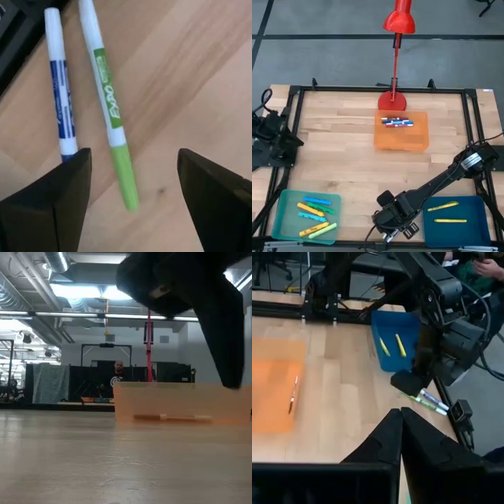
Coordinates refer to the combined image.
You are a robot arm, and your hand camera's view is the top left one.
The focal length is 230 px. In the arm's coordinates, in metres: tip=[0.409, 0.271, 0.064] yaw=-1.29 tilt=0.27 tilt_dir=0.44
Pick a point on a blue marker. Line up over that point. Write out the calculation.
Blue marker: at (60, 98)
Going straight down, the gripper lands at: (131, 148)
Gap right in the picture: about -0.044 m
Gap up in the picture: about 0.034 m
Picture right, in the arm's axes = (cos(yaw), sin(yaw)) = (cos(-1.29), sin(-1.29)) = (0.277, -0.961)
Picture up, in the arm's axes = (-sin(yaw), cos(yaw)) = (0.961, 0.277)
Move = gap right * picture right + gap up * picture up = -0.044 * (0.277, -0.961) + 0.034 * (0.961, 0.277) = (0.020, 0.052) m
New position = tip + move = (0.409, 0.271) + (0.020, 0.052) = (0.429, 0.323) m
Distance to move = sqrt(0.020^2 + 0.052^2) = 0.056 m
Lined up to begin with (within 0.02 m)? 0.056 >= 0.02, so no
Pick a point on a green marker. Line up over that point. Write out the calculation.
Green marker: at (108, 108)
Going straight down, the gripper lands at: (131, 148)
Gap right in the picture: about -0.014 m
Gap up in the picture: about 0.027 m
Picture right, in the arm's axes = (cos(yaw), sin(yaw)) = (cos(-1.29), sin(-1.29)) = (0.277, -0.961)
Picture up, in the arm's axes = (-sin(yaw), cos(yaw)) = (0.961, 0.277)
Move = gap right * picture right + gap up * picture up = -0.014 * (0.277, -0.961) + 0.027 * (0.961, 0.277) = (0.022, 0.021) m
New position = tip + move = (0.409, 0.271) + (0.022, 0.021) = (0.431, 0.292) m
Distance to move = sqrt(0.022^2 + 0.021^2) = 0.030 m
Lined up to begin with (within 0.02 m)? 0.030 >= 0.02, so no
